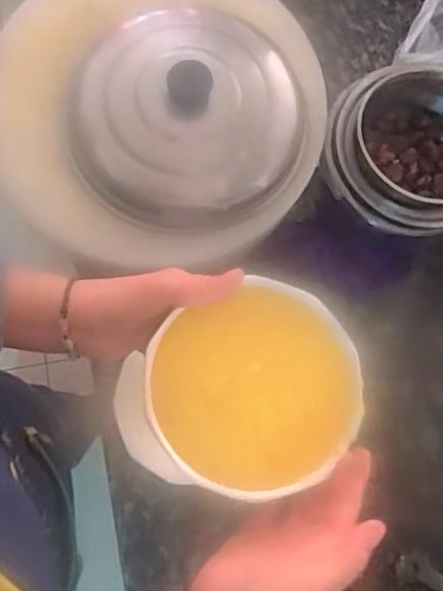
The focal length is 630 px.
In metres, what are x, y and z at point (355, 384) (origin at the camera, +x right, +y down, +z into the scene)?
(0.093, 0.060, 0.463)

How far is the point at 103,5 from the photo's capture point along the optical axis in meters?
0.688

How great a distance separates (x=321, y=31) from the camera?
83.8 cm

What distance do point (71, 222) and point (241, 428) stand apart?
1.141 feet

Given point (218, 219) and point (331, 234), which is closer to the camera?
point (218, 219)

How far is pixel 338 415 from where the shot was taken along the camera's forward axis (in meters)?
0.456

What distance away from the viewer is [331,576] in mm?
405

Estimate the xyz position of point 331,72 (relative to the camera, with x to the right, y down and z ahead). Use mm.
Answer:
(141, -294, 820)

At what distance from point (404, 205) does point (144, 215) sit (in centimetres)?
28.3

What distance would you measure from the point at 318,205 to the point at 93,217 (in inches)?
10.62

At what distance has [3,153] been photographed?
0.710 m

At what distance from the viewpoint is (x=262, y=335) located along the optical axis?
45.7cm

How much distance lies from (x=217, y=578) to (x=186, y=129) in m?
0.403

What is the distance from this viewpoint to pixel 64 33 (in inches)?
27.00

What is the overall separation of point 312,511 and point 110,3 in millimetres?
565

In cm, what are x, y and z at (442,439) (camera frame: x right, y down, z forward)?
(24.4, 15.8, 74.9)

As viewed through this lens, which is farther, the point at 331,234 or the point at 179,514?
the point at 331,234

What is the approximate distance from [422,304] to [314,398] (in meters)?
0.370

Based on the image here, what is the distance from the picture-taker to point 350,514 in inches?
17.66

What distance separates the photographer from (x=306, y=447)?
1.485ft

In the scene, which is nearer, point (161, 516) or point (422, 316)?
point (161, 516)
